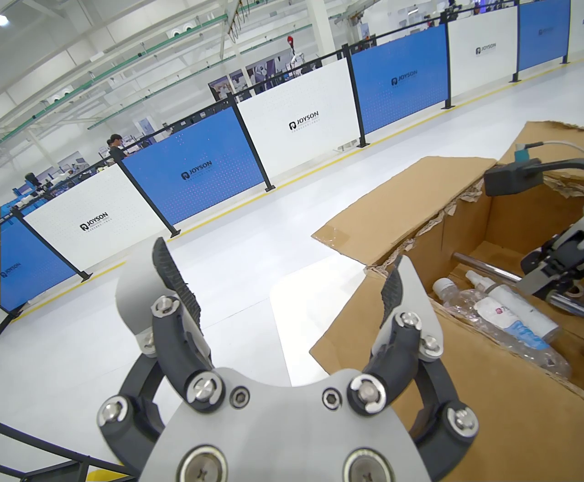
Query: Tell me how far into the scene pixel <397, 69> sits, measured from the camera. Give it in m.
Result: 2.56 m
Query: For this image, is the camera closer to pixel <106, 92> or not, when compared with pixel <456, 75>?
Result: No
Query: I'm trying to tell which is farther from the camera, pixel <180, 147> or pixel <231, 52>.
Result: Pixel <231, 52>
Query: How much distance separates the camera from pixel <281, 63>? Give it in m.
Result: 7.90 m
Query: What is the distance between the camera and pixel <182, 84>? Give it in m.
Result: 7.49 m
